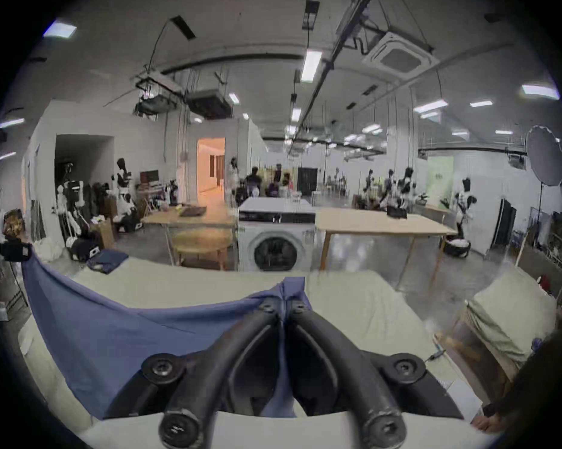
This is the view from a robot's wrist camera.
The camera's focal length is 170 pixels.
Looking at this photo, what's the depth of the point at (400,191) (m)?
3.400 m
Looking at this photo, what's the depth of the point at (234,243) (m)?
1.649 m
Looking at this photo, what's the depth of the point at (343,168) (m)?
7.430 m
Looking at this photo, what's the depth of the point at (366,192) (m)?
5.842 m
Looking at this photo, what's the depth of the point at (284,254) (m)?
1.375 m
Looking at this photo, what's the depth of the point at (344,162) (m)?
7.345 m
